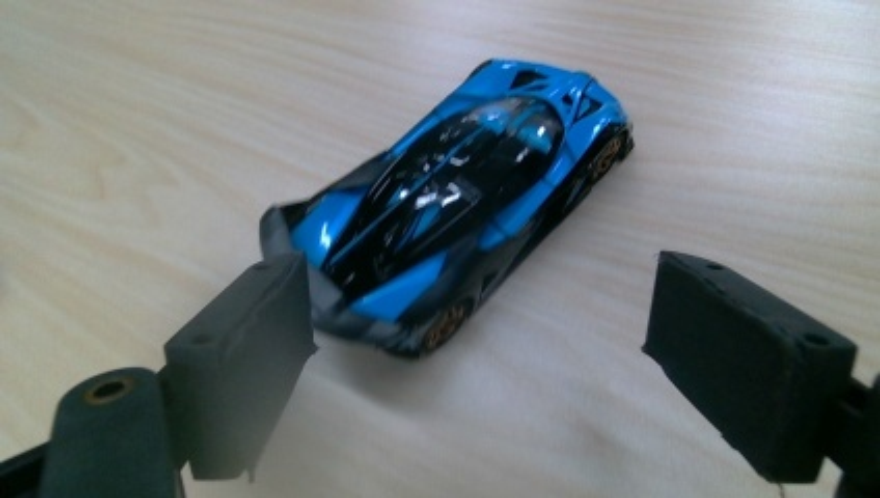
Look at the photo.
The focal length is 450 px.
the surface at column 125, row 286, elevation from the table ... 0 cm.
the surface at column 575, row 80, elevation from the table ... 3 cm.
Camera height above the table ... 15 cm.
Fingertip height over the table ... 5 cm.
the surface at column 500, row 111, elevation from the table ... 3 cm.
